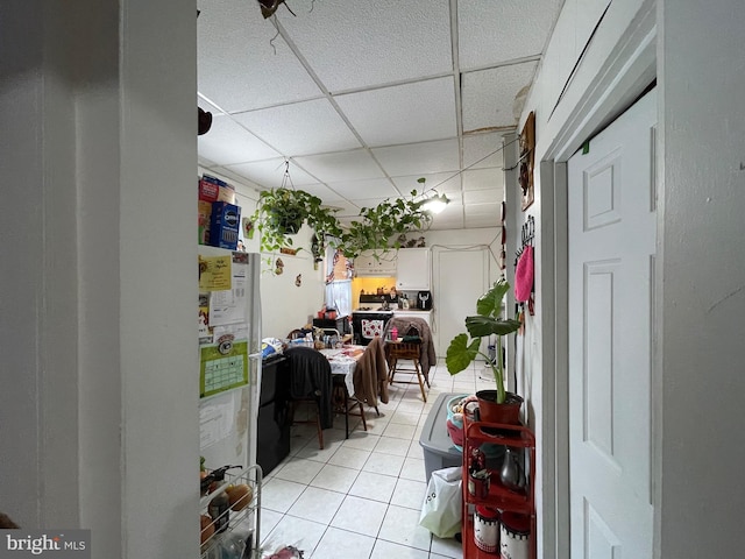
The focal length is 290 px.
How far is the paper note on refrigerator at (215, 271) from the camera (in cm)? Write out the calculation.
Edge pixels: (215, 255), (215, 291)
Actual span ≈ 13.6 cm
Apparent span = 291 - 255 = 36 px
Depth = focal length × actual span / apparent span = 290 × 13.6 / 36 = 109.6 cm
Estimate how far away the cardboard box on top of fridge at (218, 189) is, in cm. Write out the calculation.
Edge pixels: (198, 189), (234, 189)
Actual span ≈ 14.0 cm
Apparent span = 234 - 198 = 36 px
Depth = focal length × actual span / apparent span = 290 × 14.0 / 36 = 112.8 cm
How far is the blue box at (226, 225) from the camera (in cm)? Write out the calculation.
Edge pixels: (226, 202), (222, 248)
Actual span ≈ 18.6 cm
Apparent span = √((226 - 222)² + (248 - 202)²) = 46 px
Depth = focal length × actual span / apparent span = 290 × 18.6 / 46 = 117.3 cm
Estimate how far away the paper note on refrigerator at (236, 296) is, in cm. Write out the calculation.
Edge pixels: (236, 252), (236, 324)
Actual span ≈ 32.0 cm
Apparent span = 324 - 252 = 72 px
Depth = focal length × actual span / apparent span = 290 × 32.0 / 72 = 128.9 cm
